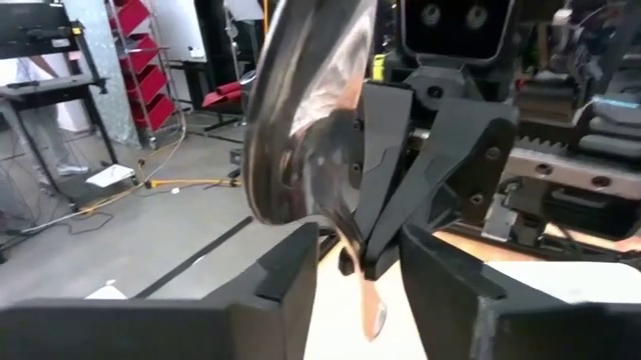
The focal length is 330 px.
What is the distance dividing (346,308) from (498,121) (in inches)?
20.35

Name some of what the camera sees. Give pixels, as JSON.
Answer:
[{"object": "shiny spoon", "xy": [299, 110]}, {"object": "bowl", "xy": [353, 249]}]

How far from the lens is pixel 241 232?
8.007ft

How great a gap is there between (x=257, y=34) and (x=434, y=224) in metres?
4.036

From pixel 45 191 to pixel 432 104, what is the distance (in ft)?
13.235

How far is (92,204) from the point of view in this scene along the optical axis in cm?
297.3

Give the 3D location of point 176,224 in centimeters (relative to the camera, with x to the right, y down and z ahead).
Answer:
(-118.2, 33.5, 260.5)

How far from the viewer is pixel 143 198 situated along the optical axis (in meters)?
3.044

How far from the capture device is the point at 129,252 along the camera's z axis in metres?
2.288

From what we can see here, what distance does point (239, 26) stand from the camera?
3887 millimetres

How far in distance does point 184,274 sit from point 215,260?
0.208 metres

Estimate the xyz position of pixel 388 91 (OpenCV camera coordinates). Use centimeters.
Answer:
(2.9, -4.1, 14.4)

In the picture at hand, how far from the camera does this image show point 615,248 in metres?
0.643

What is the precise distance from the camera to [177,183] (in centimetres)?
327.0

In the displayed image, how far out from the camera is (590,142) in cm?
13.6

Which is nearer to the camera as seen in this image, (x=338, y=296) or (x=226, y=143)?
(x=338, y=296)

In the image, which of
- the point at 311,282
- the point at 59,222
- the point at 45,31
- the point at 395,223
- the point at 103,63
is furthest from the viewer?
the point at 103,63

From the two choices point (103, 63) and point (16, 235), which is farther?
point (103, 63)
